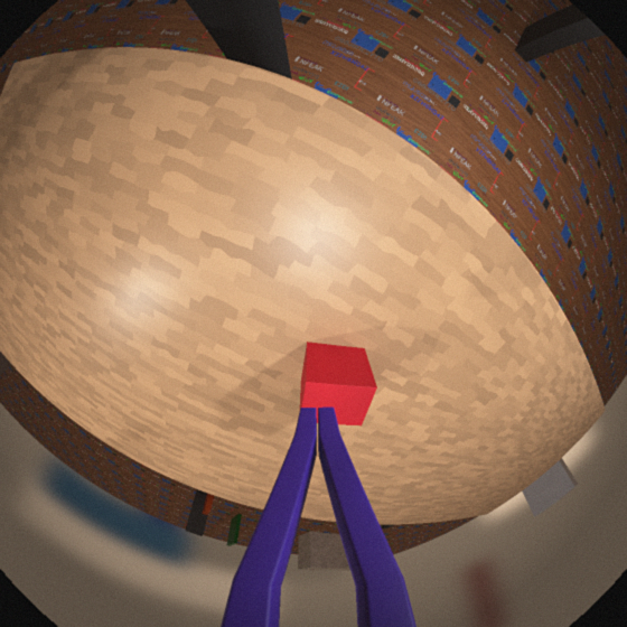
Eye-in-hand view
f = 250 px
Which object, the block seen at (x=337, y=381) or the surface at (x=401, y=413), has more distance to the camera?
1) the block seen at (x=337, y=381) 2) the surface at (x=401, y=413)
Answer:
2
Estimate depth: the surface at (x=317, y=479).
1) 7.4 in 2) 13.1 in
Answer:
2
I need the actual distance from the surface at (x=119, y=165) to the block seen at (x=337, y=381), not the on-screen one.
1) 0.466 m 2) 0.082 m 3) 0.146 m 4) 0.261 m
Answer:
4
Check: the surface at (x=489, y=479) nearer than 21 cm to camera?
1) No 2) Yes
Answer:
1
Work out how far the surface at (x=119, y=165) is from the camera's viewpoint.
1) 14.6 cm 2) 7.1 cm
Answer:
1
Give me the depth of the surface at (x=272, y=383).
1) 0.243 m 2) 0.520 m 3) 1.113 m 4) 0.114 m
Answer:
1
